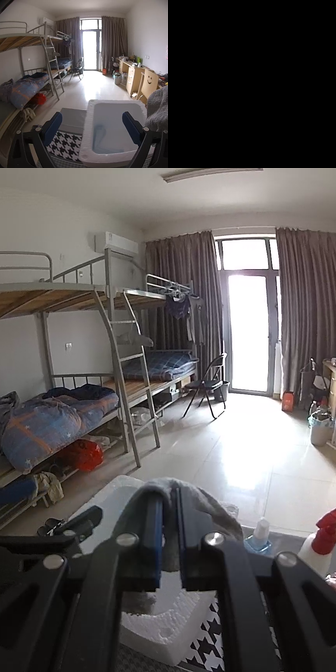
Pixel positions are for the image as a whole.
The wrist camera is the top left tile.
- How far apart, point to point, are the spot at pixel (61, 32) and the white foam box at (90, 124)?
- About 2.76m
- From where this photo was taken, how far away is the black-and-white houndstooth cloth at (67, 141)?
- About 0.25m
- Can you measure the spot at pixel (38, 122) to the spot at pixel (69, 54)?
- About 2.68m
